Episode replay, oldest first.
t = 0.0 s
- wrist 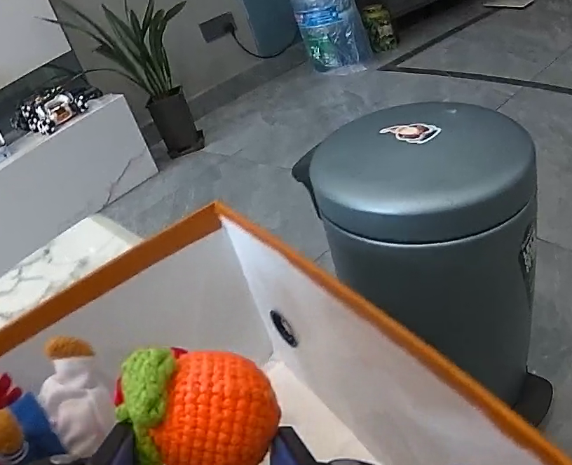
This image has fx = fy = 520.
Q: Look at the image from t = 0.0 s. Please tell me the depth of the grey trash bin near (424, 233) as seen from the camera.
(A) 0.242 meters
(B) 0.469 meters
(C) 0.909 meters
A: (B)
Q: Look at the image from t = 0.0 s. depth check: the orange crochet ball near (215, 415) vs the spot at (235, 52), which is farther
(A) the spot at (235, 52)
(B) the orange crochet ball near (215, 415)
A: (A)
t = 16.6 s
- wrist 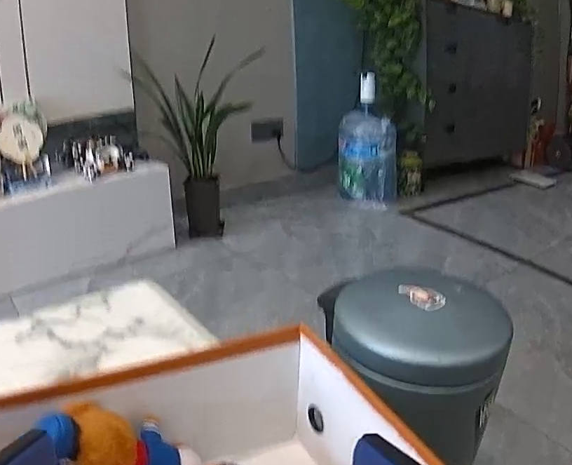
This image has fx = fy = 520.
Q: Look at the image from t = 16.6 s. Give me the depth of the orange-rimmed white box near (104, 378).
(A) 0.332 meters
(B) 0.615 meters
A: (A)
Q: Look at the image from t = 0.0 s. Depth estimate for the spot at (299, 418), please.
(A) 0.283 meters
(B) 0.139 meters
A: (A)
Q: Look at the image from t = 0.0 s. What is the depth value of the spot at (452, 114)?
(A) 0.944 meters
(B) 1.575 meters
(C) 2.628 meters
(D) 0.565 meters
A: (D)
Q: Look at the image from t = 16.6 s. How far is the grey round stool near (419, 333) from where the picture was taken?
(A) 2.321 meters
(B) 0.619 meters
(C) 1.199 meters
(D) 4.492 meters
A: (B)
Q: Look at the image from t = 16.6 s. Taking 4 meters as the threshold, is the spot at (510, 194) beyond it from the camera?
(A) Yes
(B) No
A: (B)
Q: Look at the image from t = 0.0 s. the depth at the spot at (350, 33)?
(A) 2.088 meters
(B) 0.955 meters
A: (A)
